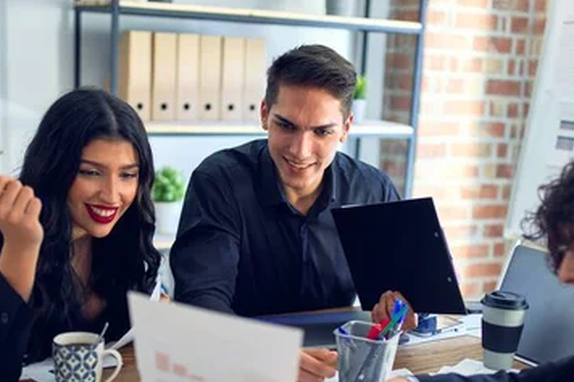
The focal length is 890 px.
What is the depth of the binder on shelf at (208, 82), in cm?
323.4
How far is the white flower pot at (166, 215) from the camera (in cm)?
319.3
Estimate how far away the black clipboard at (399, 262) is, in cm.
173.4
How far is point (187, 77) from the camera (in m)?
3.178
